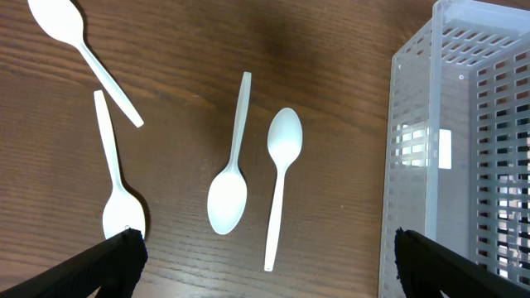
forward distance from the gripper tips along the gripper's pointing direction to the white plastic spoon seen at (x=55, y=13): 23.2 centimetres.
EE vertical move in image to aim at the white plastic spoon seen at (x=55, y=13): Up.
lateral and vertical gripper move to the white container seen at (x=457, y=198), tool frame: 21.8 centimetres to the right; 11.1 centimetres down.
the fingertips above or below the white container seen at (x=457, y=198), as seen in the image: Below.
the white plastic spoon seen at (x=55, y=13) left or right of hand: Left.
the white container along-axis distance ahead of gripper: 17.9 centimetres.
